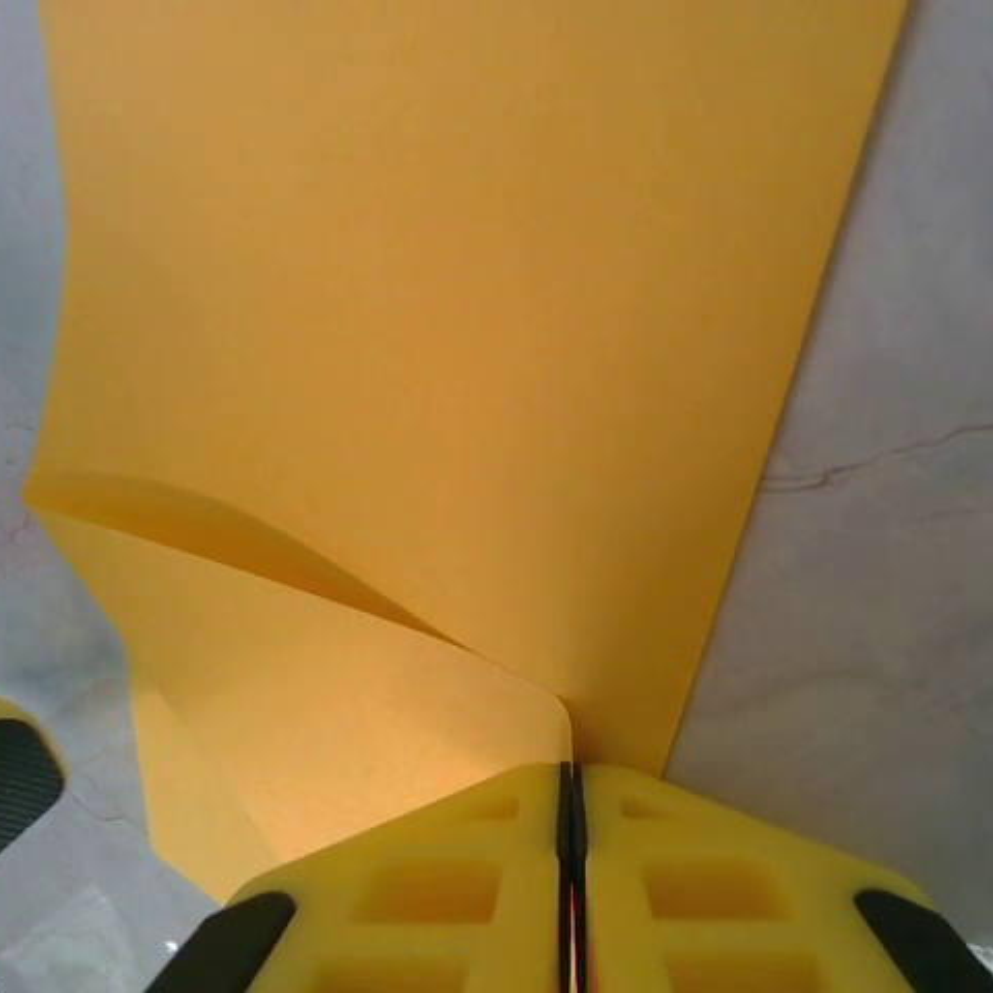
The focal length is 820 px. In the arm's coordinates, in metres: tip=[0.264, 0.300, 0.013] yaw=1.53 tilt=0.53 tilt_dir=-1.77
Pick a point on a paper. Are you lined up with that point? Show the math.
Paper: at (466, 311)
Where the gripper would land: (582, 793)
Error right in the image ≈ -0.011 m
Error up in the image ≈ 0.055 m
Image right, in the arm's axes = (cos(yaw), sin(yaw)) = (cos(1.53), sin(1.53)) = (0.041, 0.999)
Image up, in the arm's axes = (-sin(yaw), cos(yaw)) = (-0.999, 0.041)
Move = error right · image right + error up · image up = -0.011 · (0.041, 0.999) + 0.055 · (-0.999, 0.041) = (-0.055, -0.009) m
Goal = tip + move = (0.264, 0.300) + (-0.055, -0.009) = (0.209, 0.291) m
Length of the move = √((-0.055)² + (-0.009)²) = 0.056 m
Lined up (within 0.02 m)? 0.056 ≥ 0.02, so no
